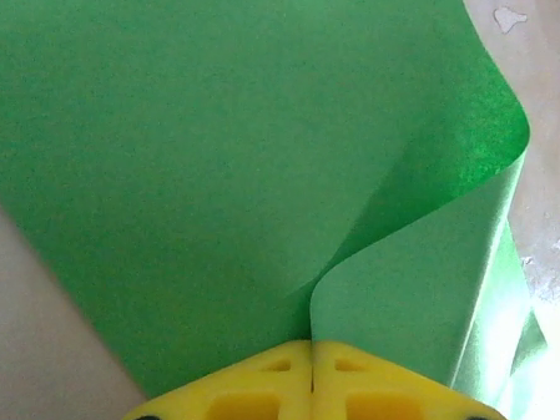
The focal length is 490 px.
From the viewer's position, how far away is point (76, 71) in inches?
2.64

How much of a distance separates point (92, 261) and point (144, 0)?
0.038 m

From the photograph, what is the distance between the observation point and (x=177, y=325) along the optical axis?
0.080m

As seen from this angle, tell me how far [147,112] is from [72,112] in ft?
0.034

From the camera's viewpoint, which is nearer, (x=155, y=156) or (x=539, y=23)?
(x=155, y=156)

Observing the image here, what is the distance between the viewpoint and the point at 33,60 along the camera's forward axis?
0.064 metres

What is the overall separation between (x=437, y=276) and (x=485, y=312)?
0.102ft

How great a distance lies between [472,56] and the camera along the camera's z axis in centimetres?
11.8

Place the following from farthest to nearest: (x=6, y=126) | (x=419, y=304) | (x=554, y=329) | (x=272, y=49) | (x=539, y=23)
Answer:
(x=554, y=329), (x=539, y=23), (x=419, y=304), (x=272, y=49), (x=6, y=126)

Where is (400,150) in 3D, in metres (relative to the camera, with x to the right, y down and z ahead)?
(0.027, -0.013, 0.106)

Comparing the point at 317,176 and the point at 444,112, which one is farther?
the point at 444,112

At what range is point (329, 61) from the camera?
0.092 metres

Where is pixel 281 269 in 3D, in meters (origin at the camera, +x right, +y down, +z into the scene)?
(0.000, 0.011, 0.091)

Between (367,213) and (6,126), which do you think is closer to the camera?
(6,126)

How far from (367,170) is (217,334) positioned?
0.044 meters

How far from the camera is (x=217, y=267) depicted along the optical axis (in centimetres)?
8.3

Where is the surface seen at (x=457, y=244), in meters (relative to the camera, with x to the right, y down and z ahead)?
(0.043, 0.008, 0.117)

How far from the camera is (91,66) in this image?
0.223 feet

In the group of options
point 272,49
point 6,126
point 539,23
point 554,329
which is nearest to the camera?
point 6,126

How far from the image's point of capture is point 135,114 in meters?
0.072

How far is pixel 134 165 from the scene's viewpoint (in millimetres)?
73

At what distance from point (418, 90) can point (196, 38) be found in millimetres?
54
